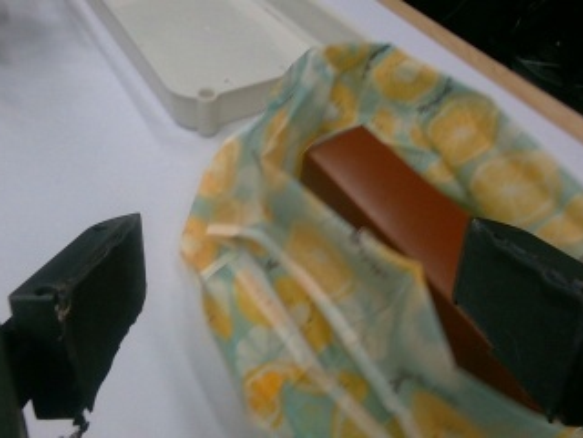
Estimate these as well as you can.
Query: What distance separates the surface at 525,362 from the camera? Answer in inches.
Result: About 3.1in from the camera.
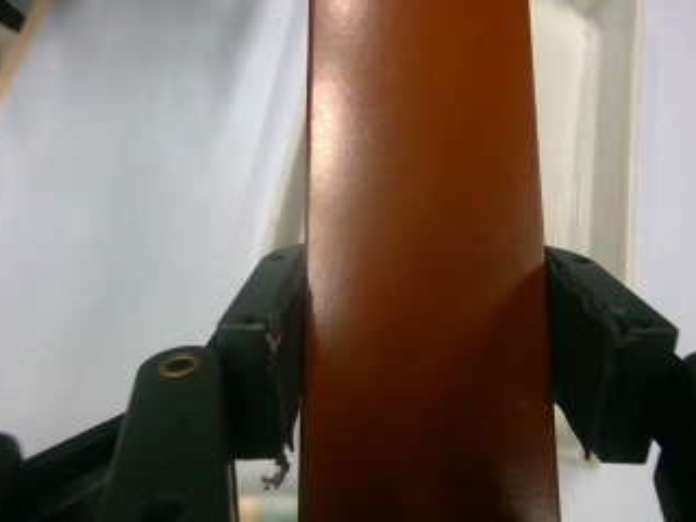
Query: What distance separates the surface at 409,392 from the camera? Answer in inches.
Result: About 3.3in from the camera.
